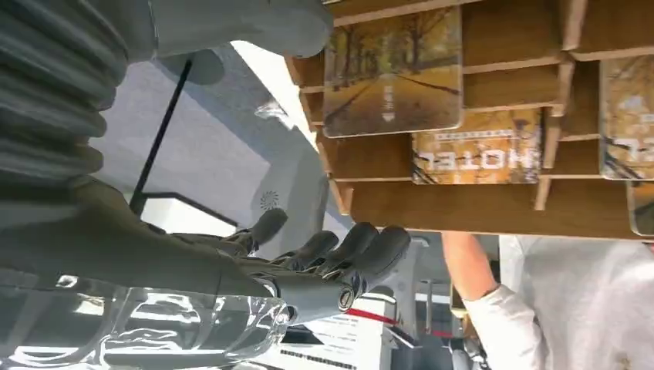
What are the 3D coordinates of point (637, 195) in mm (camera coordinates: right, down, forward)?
(123, 3, 131)

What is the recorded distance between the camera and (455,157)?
0.517 feet

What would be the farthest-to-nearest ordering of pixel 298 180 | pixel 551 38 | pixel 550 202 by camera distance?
1. pixel 298 180
2. pixel 550 202
3. pixel 551 38

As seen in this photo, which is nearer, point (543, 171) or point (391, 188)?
point (543, 171)

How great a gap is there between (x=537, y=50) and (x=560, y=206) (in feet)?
0.277

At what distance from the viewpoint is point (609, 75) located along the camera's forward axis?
124mm

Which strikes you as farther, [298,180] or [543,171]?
[298,180]

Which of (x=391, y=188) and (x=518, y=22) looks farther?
(x=391, y=188)

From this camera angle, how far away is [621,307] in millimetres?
659

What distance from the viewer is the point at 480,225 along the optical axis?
17.6cm

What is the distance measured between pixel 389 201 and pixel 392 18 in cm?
10.2

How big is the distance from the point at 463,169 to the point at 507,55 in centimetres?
5.4

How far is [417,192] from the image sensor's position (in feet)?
0.647

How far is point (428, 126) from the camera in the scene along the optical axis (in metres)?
0.129

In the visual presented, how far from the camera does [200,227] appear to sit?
2.108 m

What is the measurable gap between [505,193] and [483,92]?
70 mm

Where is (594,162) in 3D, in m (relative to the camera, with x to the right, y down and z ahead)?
(0.110, -0.010, 0.137)

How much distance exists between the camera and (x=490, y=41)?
126 millimetres

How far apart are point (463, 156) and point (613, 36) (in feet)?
0.218

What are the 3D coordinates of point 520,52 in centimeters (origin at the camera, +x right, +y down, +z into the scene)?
(7.1, -4.9, 12.0)

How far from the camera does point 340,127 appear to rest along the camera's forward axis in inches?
5.68

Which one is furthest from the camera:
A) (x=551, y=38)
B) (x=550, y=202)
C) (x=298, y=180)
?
(x=298, y=180)

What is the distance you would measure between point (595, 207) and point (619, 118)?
5.4 cm
